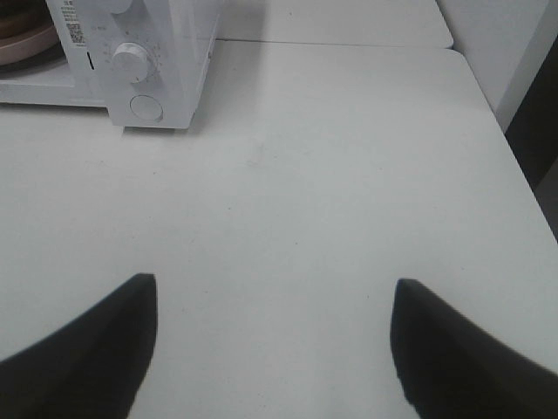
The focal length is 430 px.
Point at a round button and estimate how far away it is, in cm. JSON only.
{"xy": [146, 108], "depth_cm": 50.2}
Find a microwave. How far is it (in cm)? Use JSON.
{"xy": [132, 58], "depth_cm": 43.9}
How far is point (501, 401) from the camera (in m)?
0.072
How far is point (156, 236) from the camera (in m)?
0.429
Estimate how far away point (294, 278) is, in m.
0.397
